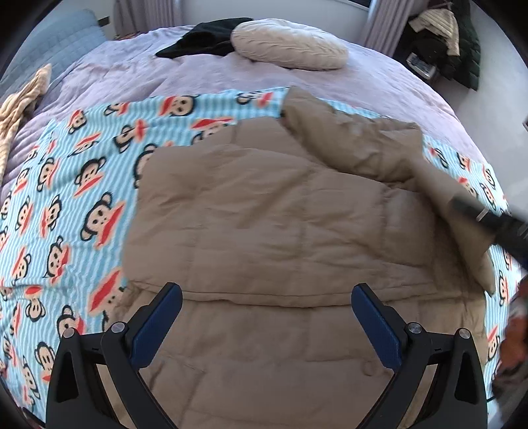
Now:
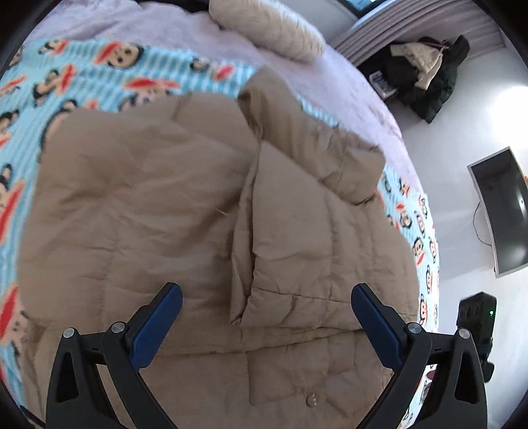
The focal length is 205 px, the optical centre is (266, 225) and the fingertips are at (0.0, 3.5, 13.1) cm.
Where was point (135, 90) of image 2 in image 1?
[201, 129]
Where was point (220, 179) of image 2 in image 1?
[273, 173]
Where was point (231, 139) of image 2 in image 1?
[277, 146]
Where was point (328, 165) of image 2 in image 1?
[365, 149]
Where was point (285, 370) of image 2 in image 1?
[342, 331]
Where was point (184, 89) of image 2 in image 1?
[237, 120]
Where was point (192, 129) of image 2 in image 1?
[246, 146]
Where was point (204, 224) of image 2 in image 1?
[264, 205]
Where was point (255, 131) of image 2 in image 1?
[296, 137]
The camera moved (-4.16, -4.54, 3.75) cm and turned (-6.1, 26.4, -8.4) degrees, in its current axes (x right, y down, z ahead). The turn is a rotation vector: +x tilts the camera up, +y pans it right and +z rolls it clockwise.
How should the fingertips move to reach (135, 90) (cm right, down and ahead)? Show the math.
In image 1: (201, 129)
Lens distortion: too large to triangulate
Depth ≈ 16.2 cm
Right of the camera ≈ -15.1 cm
Down from the camera ≈ -15.6 cm
Offset = (right, down, depth) − fingertips = (-15.1, -15.6, 16.2) − (0.0, 3.5, 13.1) = (-15.1, -19.1, 3.1) cm
Would closing now pinch that exact spot? no
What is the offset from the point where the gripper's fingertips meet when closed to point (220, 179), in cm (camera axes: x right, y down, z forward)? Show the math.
In image 1: (273, 173)
Lens distortion: small
Corrected for the turn = (273, 173) rotated by (6.1, -26.4, 8.4) degrees = (182, 137)
Shift in y = 137 − 179 = -42 px
Pixels from centre = 137 − 225 = -88 px
Depth = (focal length × move down − pixels from centre × move ahead) ÷ shift = (205 × (-4.54) − (-88) × 3.75) ÷ (-42) = (-930.7 − (-330)) ÷ (-42) = -600.7 ÷ (-42) = 14.3 cm
Right of the camera ≈ -3.3 cm
Down from the camera ≈ -3.4 cm
Offset = (right, down, depth) − fingertips = (-3.3, -3.4, 14.3) − (0.0, 3.5, 13.1) = (-3.3, -6.9, 1.2) cm
Would closing now pinch that exact spot? no
